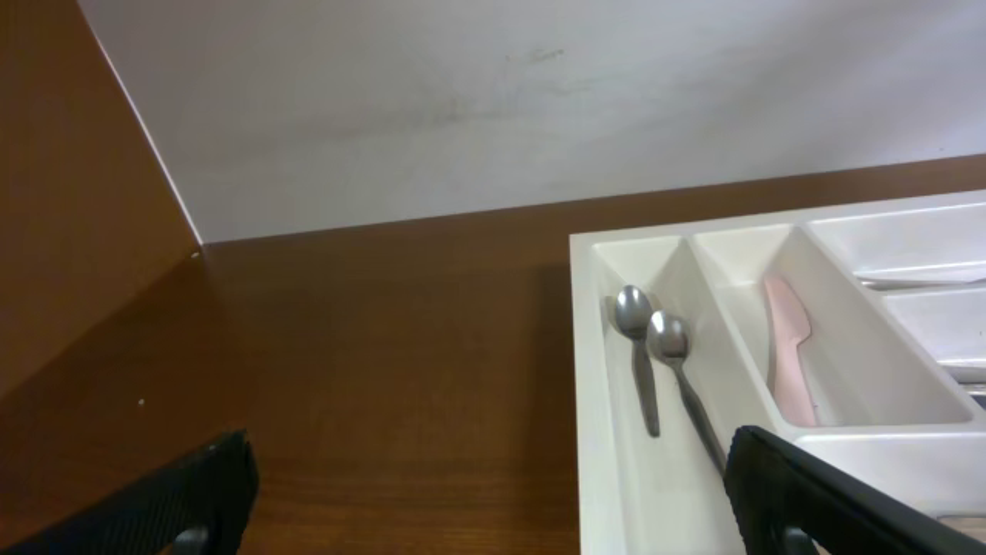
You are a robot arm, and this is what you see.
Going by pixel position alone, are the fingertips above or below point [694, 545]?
above
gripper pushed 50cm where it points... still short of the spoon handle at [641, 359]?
no
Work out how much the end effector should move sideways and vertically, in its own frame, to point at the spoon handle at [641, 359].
10.4cm to the right, 13.5cm down
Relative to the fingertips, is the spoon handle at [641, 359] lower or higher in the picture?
higher
